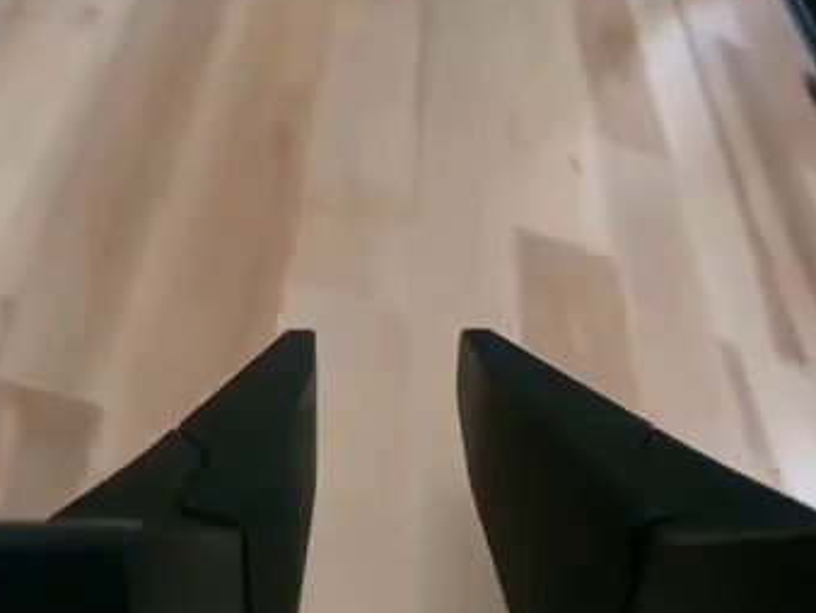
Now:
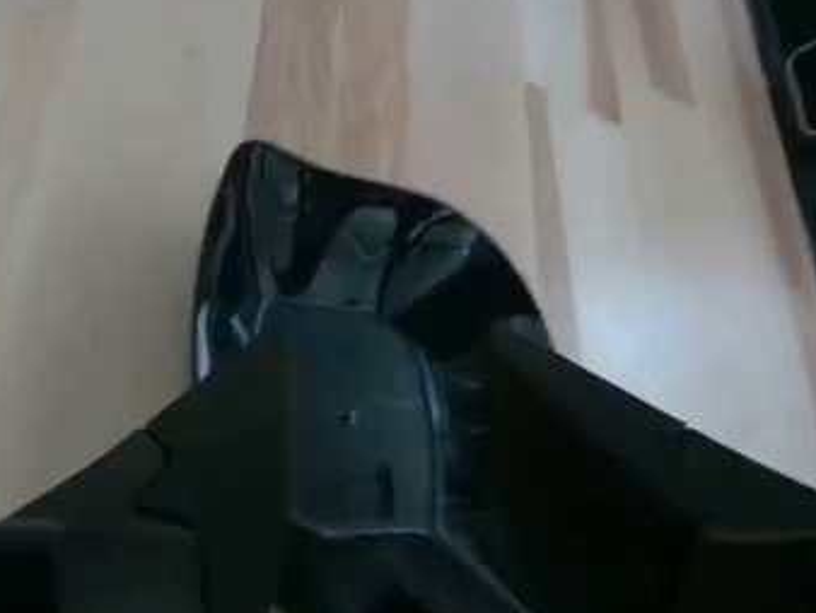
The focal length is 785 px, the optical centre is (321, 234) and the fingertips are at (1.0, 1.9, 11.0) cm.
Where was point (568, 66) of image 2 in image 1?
[751, 320]
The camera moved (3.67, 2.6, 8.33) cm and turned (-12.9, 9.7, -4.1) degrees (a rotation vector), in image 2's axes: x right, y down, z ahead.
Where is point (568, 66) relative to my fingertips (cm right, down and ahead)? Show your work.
In image 1: (751, 320)
Lens distortion: small
Corrected for the turn = (751, 320) rotated by (12.9, -9.7, 4.1) degrees = (590, 166)
Parallax in y = 166 - 66 = 100 px
Pixels from centre = 166 - 234 = -68 px
Depth = (focal length * move down - pixels from centre * move ahead) / parallax = (785 * 2.6 - (-68) * 8.33) / 100 = (2041 - (-566.44)) / 100 = 2607.44 / 100 = 26.1 cm
Right of the camera = (x - centre x) * depth / focal length = (568 - 321) * 26.1 / 785 = 8.2 cm
Down from the camera = (y - centre y) * depth / focal length = (66 - 234) * 26.1 / 785 = -5.6 cm
Offset = (right, down, depth) - fingertips = (8.2, -5.6, 26.1) - (1.0, 1.9, 11.0) = (7.2, -7.5, 15.1) cm
Is that point where the fingertips would close? no
